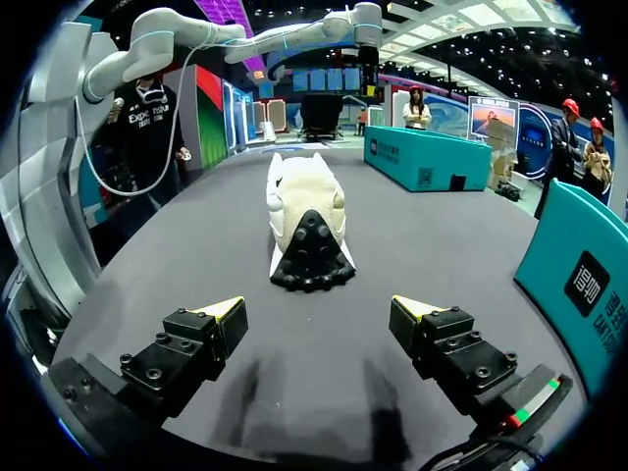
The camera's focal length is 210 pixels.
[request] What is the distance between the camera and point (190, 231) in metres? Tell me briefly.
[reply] It's about 0.321 m away.
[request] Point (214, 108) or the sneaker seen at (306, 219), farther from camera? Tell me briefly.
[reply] Looks like point (214, 108).
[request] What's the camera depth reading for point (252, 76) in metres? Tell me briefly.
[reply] It's roughly 5.469 m from the lens.
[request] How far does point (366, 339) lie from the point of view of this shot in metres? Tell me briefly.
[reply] Its depth is about 0.154 m.
